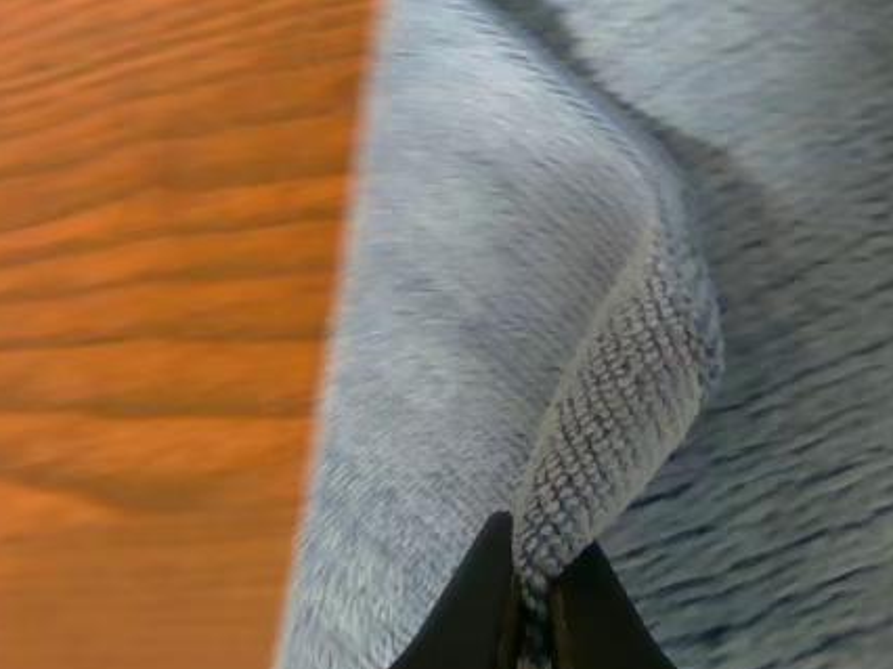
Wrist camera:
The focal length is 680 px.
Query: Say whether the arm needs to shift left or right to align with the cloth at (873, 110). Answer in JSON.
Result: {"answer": "right"}
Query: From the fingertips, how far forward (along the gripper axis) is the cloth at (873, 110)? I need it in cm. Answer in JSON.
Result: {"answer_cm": 3.6}
